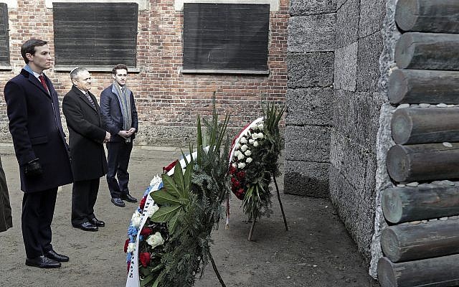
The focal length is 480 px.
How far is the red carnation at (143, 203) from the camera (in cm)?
328.4
